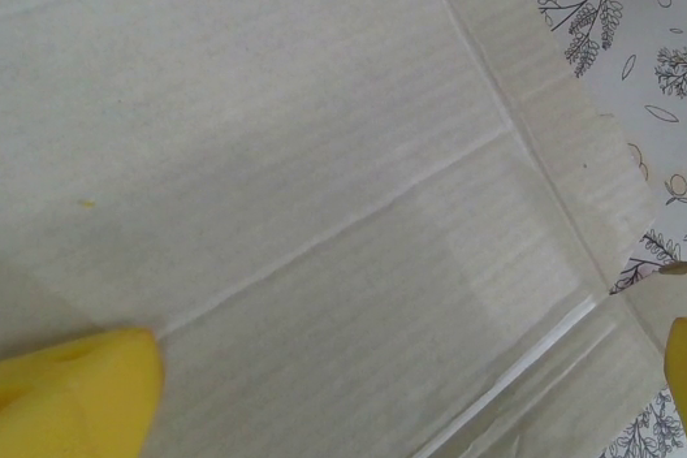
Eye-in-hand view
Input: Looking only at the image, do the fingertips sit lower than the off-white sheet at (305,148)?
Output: Yes.
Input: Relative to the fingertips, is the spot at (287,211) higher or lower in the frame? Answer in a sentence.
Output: The spot at (287,211) is higher in the frame.
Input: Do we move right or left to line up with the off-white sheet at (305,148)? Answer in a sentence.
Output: In the photo, the off-white sheet at (305,148) is found to the left of the gripper.
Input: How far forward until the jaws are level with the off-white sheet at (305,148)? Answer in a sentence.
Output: The forward distance from the fingertips along the approach axis to the off-white sheet at (305,148) is 0.036 m.
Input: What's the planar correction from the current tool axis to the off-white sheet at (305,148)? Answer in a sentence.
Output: To line the gripper up with the off-white sheet at (305,148) in its own frame, it should move 0.023 m to the left and 0.024 m up.
